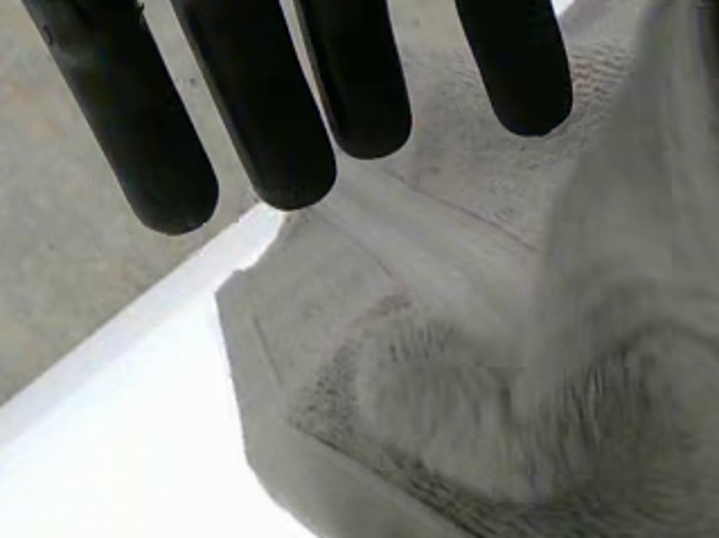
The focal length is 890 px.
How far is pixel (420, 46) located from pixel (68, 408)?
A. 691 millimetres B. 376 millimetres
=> B
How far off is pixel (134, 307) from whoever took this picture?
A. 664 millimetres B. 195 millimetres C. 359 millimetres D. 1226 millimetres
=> A
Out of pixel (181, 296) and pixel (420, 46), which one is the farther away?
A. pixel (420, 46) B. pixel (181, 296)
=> A
